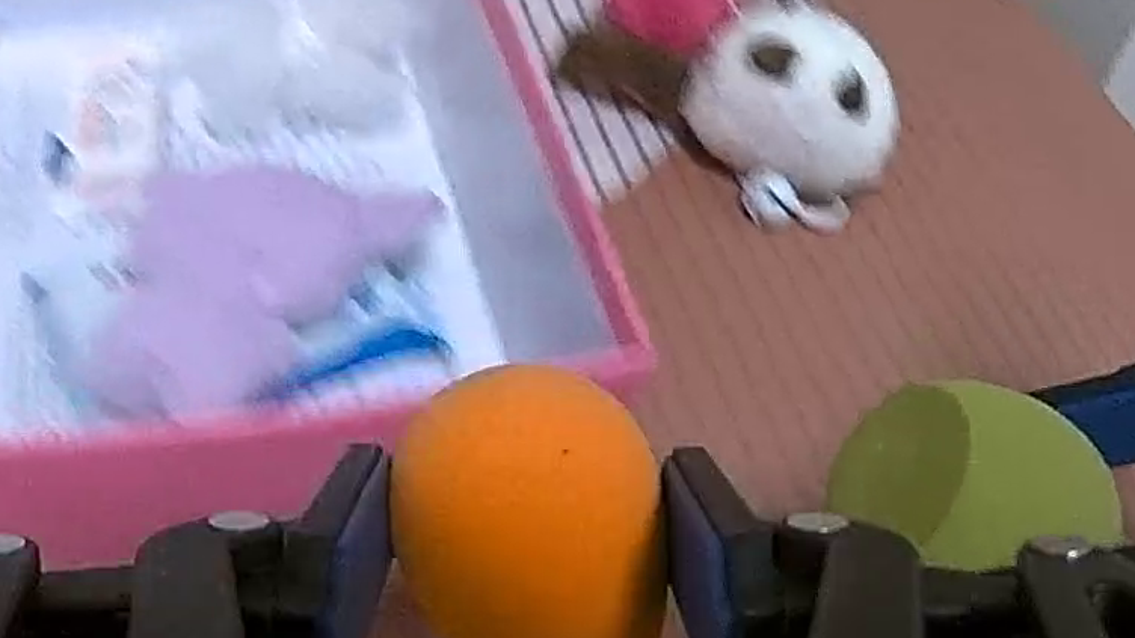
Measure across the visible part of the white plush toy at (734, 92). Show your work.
Actual span: about 7.1 cm
Edges: (699, 143), (798, 2)
Span in pixels = sqrt((798 - 699)^2 + (143 - 2)^2) = 172 px
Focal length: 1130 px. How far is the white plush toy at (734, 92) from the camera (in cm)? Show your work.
Depth = focal length * actual span / span in pixels = 1130 * 7.1 / 172 = 46.6 cm
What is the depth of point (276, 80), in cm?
43.3
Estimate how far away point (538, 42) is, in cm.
51.1
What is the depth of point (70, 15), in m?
0.464
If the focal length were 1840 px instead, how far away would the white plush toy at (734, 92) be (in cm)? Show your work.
Depth = focal length * actual span / span in pixels = 1840 * 7.1 / 172 = 76.0 cm
